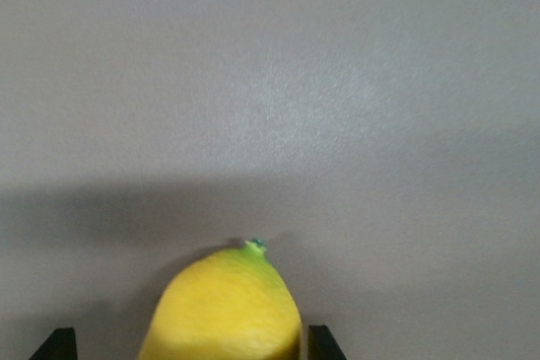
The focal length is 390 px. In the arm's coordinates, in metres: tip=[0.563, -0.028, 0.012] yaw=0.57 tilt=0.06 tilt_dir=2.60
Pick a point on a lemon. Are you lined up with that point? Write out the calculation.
Lemon: at (216, 341)
Going straight down, the gripper lands at: (192, 332)
Offset right in the image: about 0.011 m
Offset up in the image: about 0.010 m (measured in the arm's xy plane; from this camera angle, the point appears below the landing spot)
Image right, in the arm's axes = (cos(yaw), sin(yaw)) = (cos(0.57), sin(0.57)) = (0.842, 0.540)
Image up, in the arm's axes = (-sin(yaw), cos(yaw)) = (-0.540, 0.842)
Move = offset right * image right + offset up * image up = 0.011 * (0.842, 0.540) + 0.010 * (-0.540, 0.842) = (0.004, 0.014) m
Target = tip + move = (0.563, -0.028) + (0.004, 0.014) = (0.567, -0.014) m
Distance to move = sqrt(0.004^2 + 0.014^2) = 0.015 m
Lined up (within 0.02 m)? 0.015 < 0.02, so yes
